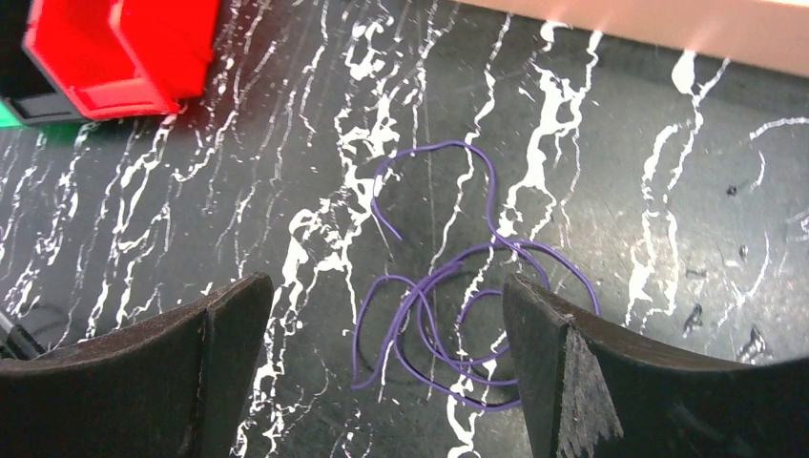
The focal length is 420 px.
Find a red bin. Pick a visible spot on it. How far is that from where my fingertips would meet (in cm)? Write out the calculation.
Where the fingertips would meet: at (383, 282), depth: about 14.9 cm
Red bin: at (127, 38), depth: about 27.8 cm
Forward = object depth - fingertip depth = 27.8 - 14.9 = 12.9 cm
Right of the fingertips: about -18.1 cm
Down from the fingertips: about -15.0 cm
Straight-line distance = sqrt(forward^2 + right^2 + down^2) = sqrt(12.9^2 + (-18.1)^2 + (-15.0)^2) = 26.8 cm
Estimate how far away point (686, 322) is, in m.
0.173
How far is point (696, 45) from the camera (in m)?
0.182
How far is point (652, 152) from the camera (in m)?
0.189
